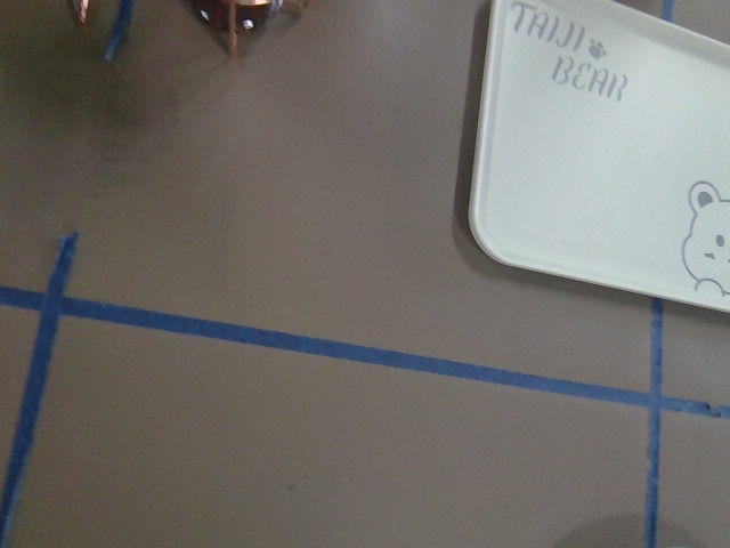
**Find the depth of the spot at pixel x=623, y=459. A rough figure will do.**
15 in

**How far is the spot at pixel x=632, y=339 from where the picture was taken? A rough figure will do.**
15 in

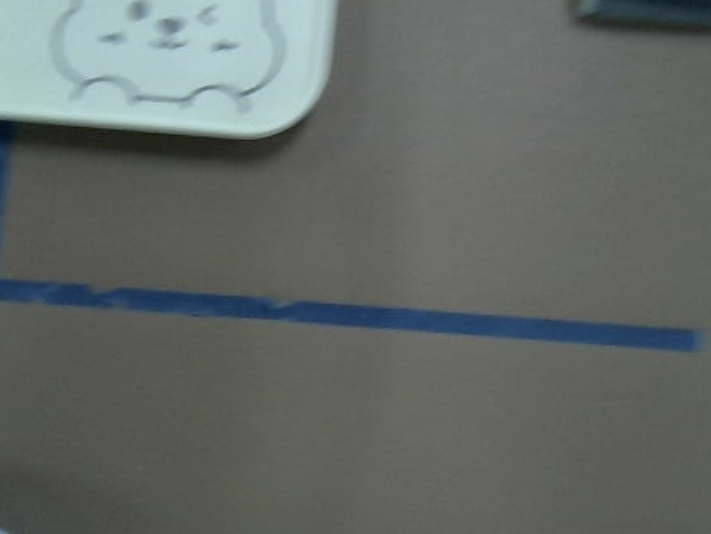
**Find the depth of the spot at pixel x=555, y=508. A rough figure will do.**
13 in

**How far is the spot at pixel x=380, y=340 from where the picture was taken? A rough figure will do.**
13 in

